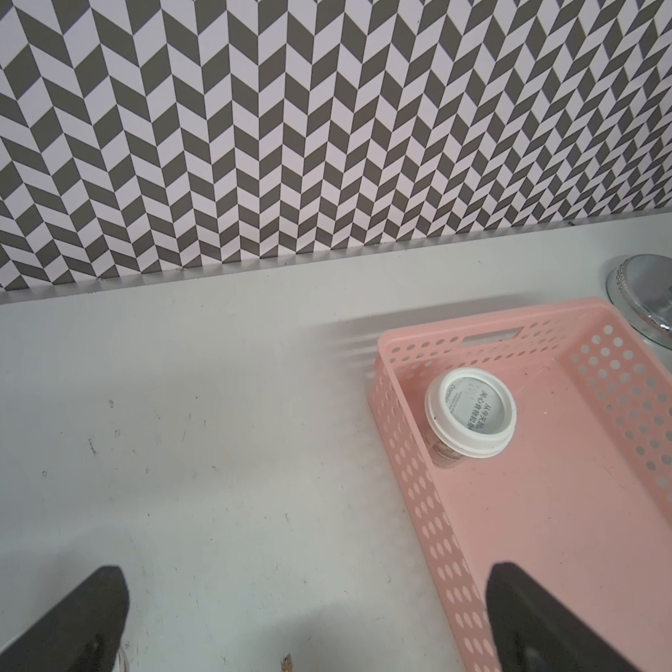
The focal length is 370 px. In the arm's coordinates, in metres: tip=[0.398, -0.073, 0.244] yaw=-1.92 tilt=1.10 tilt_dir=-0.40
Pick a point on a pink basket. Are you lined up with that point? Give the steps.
Pink basket: pixel (620, 500)
Spot straight below the gripper: (261, 621)
Offset right in the picture ~ 0.337 m
Offset up in the picture ~ 0.090 m
Picture right, in the arm's axes = (cos(yaw), sin(yaw)) = (cos(-1.92), sin(-1.92)) = (-0.342, -0.940)
Picture up, in the arm's axes = (-sin(yaw), cos(yaw)) = (0.940, -0.342)
Move = offset right * picture right + offset up * picture up = 0.337 * (-0.342, -0.940) + 0.090 * (0.940, -0.342) = (-0.031, -0.348) m
Goal = tip + move = (0.398, -0.073) + (-0.031, -0.348) = (0.367, -0.421) m
Distance to move = sqrt((-0.031)**2 + (-0.348)**2) = 0.349 m
Lined up (within 0.02 m)? 0.349 >= 0.02, so no
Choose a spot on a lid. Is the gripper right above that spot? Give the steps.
Lid: pixel (470, 407)
Spot straight below the gripper: (261, 621)
Offset right in the picture ~ 0.168 m
Offset up in the picture ~ 0.137 m
Picture right, in the arm's axes = (cos(yaw), sin(yaw)) = (cos(-1.92), sin(-1.92)) = (-0.342, -0.940)
Picture up, in the arm's axes = (-sin(yaw), cos(yaw)) = (0.940, -0.342)
Move = offset right * picture right + offset up * picture up = 0.168 * (-0.342, -0.940) + 0.137 * (0.940, -0.342) = (0.071, -0.205) m
Goal = tip + move = (0.398, -0.073) + (0.071, -0.205) = (0.469, -0.278) m
Distance to move = sqrt(0.071**2 + (-0.205)**2) = 0.217 m
Lined up (within 0.02 m)? 0.217 >= 0.02, so no
